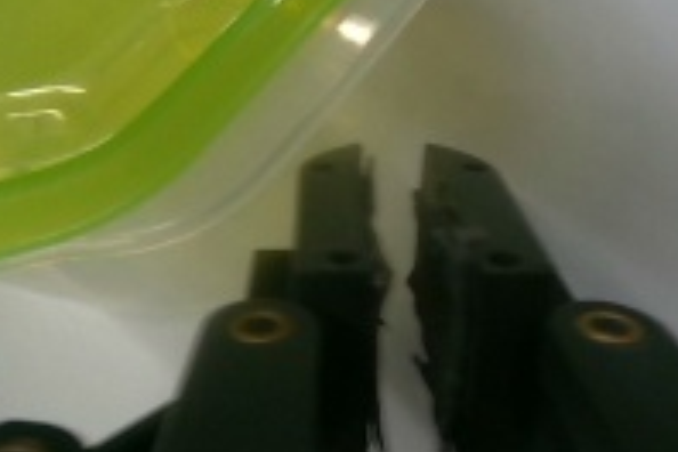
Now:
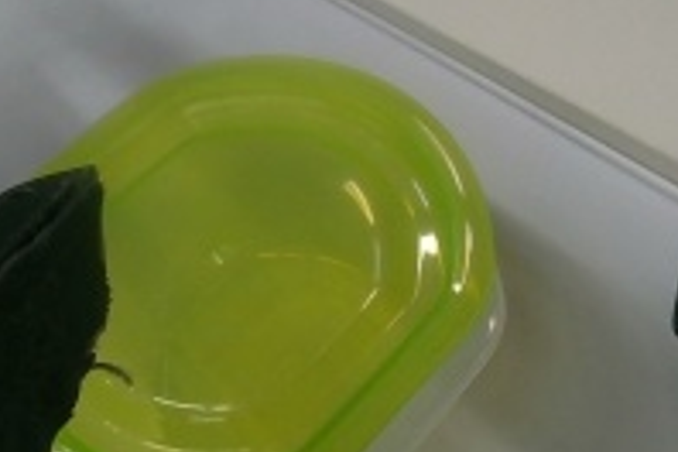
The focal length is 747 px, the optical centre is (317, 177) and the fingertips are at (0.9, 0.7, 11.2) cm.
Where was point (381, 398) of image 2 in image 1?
[263, 38]
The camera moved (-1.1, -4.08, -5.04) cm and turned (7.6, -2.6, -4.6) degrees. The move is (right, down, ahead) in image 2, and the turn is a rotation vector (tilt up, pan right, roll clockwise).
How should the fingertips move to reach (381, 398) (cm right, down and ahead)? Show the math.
Same point in image 1: (263, 38)
Lens distortion: small
With the camera's turn undone = (263, 38) rotated by (-7.6, 2.6, 4.6) degrees = (305, 136)
Disparity in y = 136 − 398 = -262 px
Pixels from centre = 136 − 177 = -41 px
Depth = (focal length × move down − pixels from centre × move ahead) / disparity = (747 × (-4.08) − (-41) × (-5.04)) / (-262) = (-3047.76 − 206.64) / (-262) = -3254.4 / (-262) = 12.4 cm
Right of the camera = (x − centre x) × depth / focal length = (381 − 317) × 12.4 / 747 = 1.1 cm
Down from the camera = (y − centre y) × depth / focal length = (398 − 177) × 12.4 / 747 = 3.7 cm
From the fingertips = (right, down, depth) − fingertips = (1.1, 3.7, 12.4) − (0.9, 0.7, 11.2) = (0.2, 3.0, 1.2) cm
Between the fingers? no
